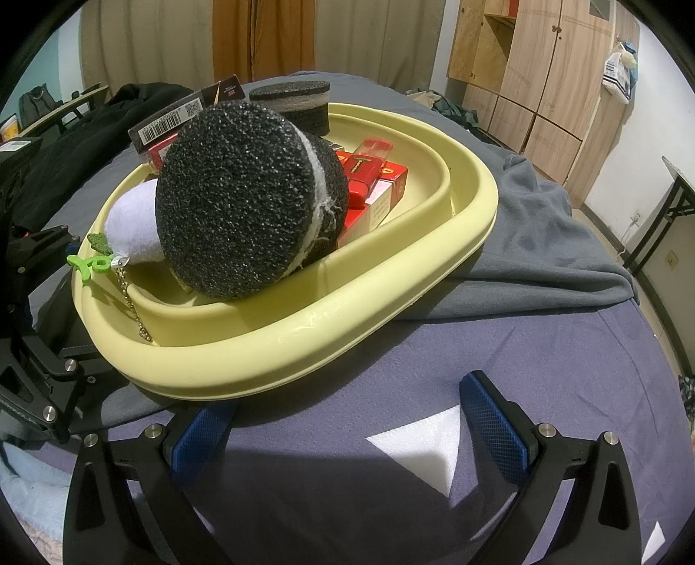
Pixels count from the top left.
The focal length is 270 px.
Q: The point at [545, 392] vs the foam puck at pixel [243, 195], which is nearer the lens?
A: The foam puck at pixel [243, 195].
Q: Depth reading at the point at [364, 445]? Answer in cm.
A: 9.3 cm.
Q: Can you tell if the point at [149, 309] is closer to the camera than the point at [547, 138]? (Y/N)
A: Y.
